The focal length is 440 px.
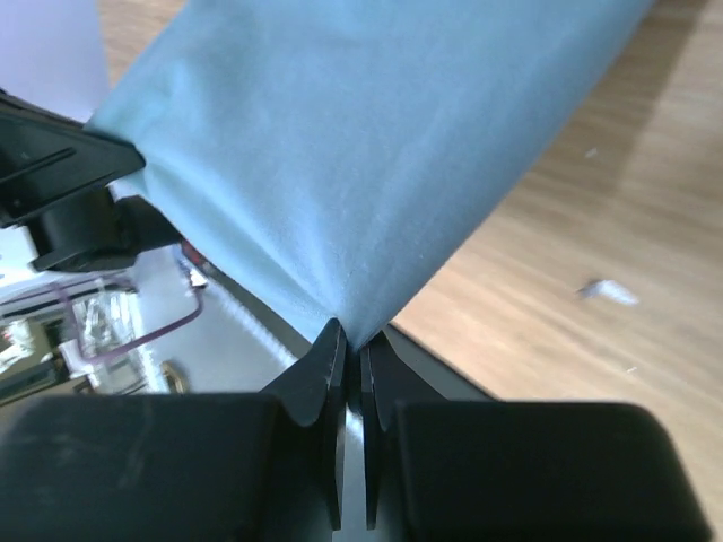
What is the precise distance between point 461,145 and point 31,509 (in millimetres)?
169

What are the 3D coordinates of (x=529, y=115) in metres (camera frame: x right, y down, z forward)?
(0.065, -0.060, 0.171)

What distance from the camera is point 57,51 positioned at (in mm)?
608

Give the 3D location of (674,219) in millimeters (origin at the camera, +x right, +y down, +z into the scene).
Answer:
(121, -20, 170)

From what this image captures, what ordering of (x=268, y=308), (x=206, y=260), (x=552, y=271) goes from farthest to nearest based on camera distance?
(x=206, y=260) > (x=268, y=308) > (x=552, y=271)

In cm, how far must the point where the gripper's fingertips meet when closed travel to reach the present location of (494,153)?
8.6

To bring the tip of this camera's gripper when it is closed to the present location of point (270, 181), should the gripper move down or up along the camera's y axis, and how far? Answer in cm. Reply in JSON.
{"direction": "up", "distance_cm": 5.9}

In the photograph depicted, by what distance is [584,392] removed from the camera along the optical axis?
220mm

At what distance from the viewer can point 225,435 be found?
0.105 feet

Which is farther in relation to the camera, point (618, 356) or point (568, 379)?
point (568, 379)

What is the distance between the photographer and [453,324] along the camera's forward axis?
0.892 feet

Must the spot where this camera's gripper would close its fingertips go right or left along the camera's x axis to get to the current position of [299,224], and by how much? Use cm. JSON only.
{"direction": "left", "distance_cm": 2.4}

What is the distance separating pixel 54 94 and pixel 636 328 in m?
0.769

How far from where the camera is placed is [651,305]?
0.185m

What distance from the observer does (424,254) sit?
15.4 cm

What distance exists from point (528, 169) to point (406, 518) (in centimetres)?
18.1

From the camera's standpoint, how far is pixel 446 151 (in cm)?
17.4

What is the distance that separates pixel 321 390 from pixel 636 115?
16.5 centimetres

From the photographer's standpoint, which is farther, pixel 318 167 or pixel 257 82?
pixel 257 82

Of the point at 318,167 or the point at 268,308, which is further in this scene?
the point at 268,308

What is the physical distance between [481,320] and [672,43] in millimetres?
153

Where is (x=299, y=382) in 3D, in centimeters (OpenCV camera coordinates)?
(-1.2, 2.1, 8.5)

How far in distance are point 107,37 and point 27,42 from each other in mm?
126

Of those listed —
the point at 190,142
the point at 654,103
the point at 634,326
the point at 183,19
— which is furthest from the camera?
the point at 183,19

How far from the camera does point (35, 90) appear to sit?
2.022ft

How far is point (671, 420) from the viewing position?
193mm

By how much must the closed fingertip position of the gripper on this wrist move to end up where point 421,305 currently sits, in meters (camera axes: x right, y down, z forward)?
(0.041, 0.005, 0.138)
